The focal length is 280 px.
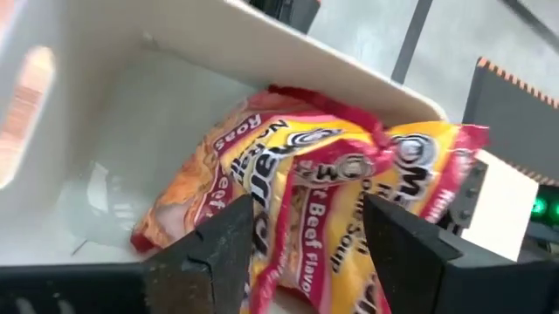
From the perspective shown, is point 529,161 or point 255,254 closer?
point 255,254

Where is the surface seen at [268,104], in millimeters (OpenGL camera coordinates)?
(-9, 28, -153)

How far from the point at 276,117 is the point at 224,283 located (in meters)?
0.084

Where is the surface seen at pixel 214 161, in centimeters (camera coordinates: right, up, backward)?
(-3.4, -0.2, -13.8)

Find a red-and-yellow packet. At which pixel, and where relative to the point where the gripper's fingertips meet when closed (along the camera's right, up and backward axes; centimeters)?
[288, 187], offset (-0.9, 0.7, 0.2)

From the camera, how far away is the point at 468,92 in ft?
4.348

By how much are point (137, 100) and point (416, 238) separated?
16.8 cm

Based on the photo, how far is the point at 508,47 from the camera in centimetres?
146.1

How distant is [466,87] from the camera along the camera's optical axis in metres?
1.286

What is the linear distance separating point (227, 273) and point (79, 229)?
0.143 metres

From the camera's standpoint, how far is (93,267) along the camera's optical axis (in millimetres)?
35

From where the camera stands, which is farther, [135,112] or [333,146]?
[135,112]

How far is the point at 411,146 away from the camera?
11.4 centimetres

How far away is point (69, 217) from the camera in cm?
16.2

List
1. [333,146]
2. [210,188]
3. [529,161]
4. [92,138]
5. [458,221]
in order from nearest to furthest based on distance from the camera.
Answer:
[333,146] < [210,188] < [92,138] < [458,221] < [529,161]

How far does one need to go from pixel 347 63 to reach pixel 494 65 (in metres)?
1.745

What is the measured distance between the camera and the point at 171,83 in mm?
178

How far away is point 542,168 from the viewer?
5.379ft
